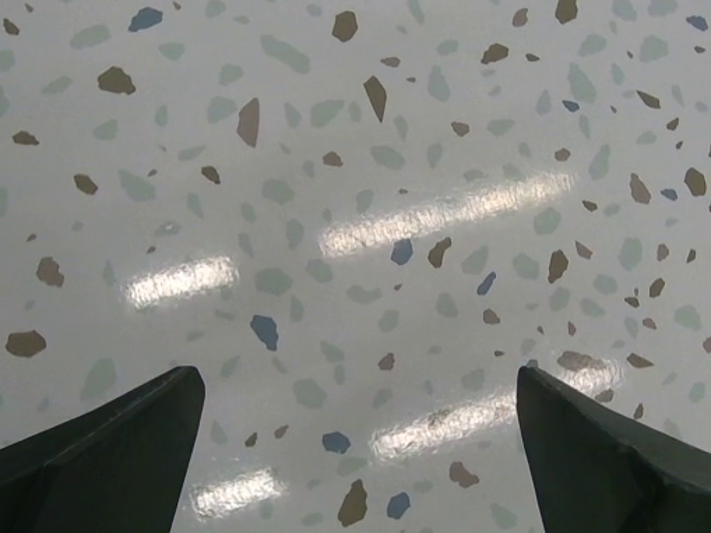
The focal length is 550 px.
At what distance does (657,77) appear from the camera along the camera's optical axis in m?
0.340

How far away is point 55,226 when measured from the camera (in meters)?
0.297

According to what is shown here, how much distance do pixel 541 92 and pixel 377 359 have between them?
0.190m

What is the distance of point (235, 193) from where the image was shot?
30.8cm

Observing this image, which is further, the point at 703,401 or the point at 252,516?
the point at 703,401

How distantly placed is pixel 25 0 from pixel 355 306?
0.241 m

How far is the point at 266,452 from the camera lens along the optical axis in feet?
0.978

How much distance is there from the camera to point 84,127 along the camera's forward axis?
303 mm

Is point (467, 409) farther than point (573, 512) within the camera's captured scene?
Yes

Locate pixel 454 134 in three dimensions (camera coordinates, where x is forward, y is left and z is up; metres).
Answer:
(0.323, -0.059, 0.078)

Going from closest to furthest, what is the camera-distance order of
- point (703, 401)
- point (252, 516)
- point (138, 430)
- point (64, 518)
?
point (64, 518) < point (138, 430) < point (252, 516) < point (703, 401)

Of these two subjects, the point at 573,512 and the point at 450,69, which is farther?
the point at 450,69

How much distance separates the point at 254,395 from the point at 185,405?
16.8cm

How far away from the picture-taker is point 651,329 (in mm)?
326

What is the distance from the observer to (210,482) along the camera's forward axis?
0.965ft

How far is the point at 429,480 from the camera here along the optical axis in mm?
305

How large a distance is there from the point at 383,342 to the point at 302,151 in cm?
11.8

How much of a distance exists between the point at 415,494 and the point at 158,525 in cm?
21.4

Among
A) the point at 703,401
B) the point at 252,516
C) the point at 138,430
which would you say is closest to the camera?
the point at 138,430

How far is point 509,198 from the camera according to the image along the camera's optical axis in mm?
323

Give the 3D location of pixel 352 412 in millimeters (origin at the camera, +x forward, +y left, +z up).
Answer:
(304, 1, -82)

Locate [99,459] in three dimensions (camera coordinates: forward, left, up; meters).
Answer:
(0.095, 0.044, -0.034)

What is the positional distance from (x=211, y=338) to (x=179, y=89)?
13.8 cm
